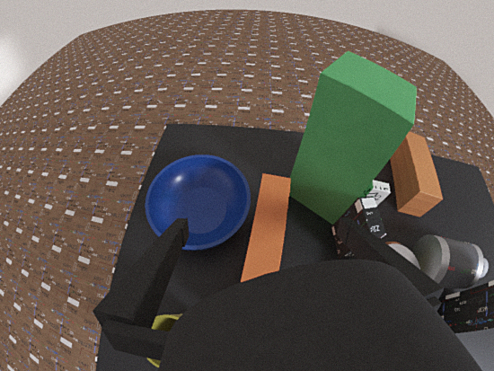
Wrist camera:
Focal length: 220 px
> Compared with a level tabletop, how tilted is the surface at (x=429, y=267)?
90 deg
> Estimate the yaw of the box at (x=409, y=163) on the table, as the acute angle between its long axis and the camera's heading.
12 deg
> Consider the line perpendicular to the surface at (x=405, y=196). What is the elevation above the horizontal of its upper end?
0 deg
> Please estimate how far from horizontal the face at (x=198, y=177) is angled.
40 deg
